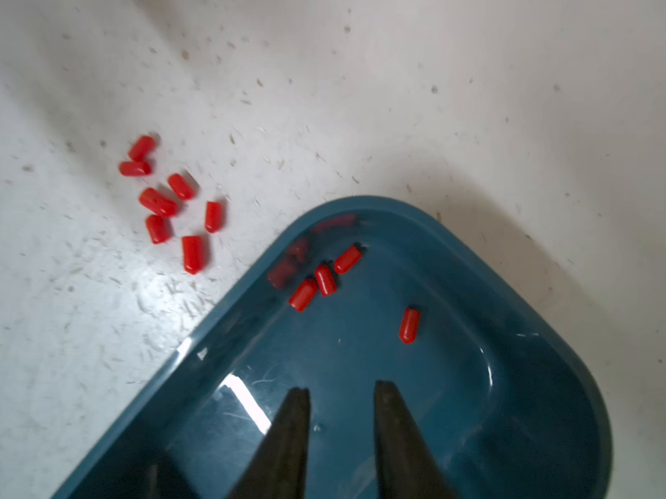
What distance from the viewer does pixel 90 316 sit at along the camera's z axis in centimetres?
18.6

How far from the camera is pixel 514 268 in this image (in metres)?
0.183

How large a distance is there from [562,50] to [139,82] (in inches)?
11.41

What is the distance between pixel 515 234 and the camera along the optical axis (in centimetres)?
18.4

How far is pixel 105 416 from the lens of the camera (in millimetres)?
184

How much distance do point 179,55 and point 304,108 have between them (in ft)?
0.307

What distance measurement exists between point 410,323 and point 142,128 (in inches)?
8.45

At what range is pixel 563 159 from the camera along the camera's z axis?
0.609 feet

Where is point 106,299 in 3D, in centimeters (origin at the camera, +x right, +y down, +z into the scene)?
(-15.0, 3.1, 18.6)

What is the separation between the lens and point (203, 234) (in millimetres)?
187

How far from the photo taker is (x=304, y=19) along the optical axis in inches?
7.49

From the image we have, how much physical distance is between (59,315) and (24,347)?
30mm

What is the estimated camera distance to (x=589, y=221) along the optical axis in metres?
0.184

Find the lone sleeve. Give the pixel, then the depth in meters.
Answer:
(408,326), 0.175 meters

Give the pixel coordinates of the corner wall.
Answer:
(362, 202)

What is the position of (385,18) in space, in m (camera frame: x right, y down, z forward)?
(0.036, -0.148, 0.190)
